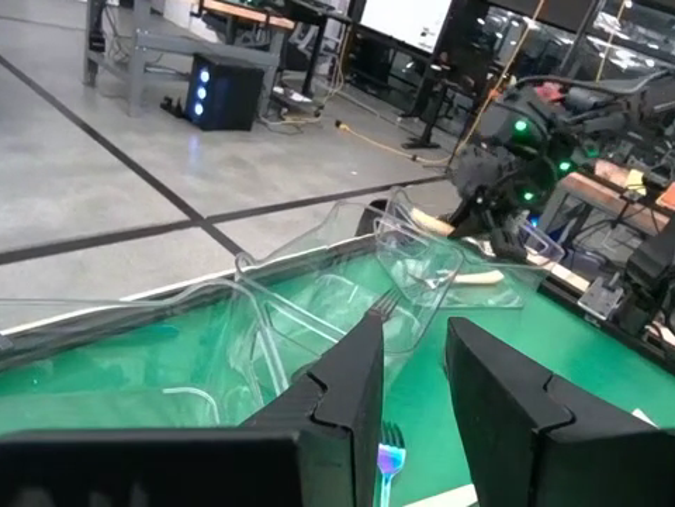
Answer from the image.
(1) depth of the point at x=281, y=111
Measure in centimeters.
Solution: 405.6 centimeters
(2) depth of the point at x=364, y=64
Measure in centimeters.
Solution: 545.6 centimeters
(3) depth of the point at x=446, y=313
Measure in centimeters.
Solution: 61.0 centimeters
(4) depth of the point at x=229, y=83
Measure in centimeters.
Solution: 316.2 centimeters
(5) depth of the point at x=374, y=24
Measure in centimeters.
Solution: 500.3 centimeters
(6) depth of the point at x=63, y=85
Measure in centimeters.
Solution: 323.1 centimeters
